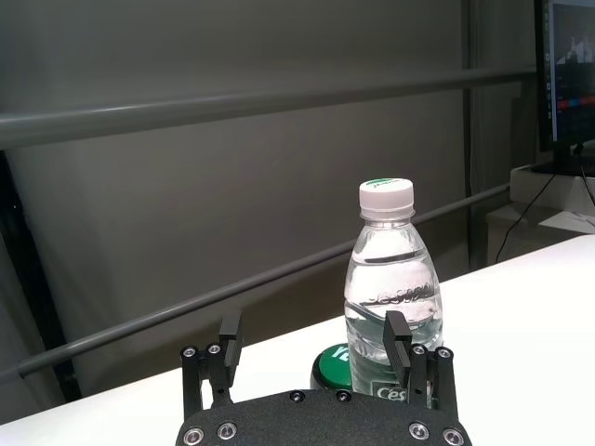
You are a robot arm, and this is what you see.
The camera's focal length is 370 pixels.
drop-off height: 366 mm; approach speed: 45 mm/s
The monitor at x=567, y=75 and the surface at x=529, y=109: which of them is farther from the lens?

The surface at x=529, y=109.

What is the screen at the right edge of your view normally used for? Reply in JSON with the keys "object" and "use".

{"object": "screen", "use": "displaying images and information from a computer"}

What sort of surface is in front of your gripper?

It's a smooth white tabletop.

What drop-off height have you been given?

The drop-off height I've been given is 366 mm.

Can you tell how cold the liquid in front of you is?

No, I can't tell its temperature from the photo.

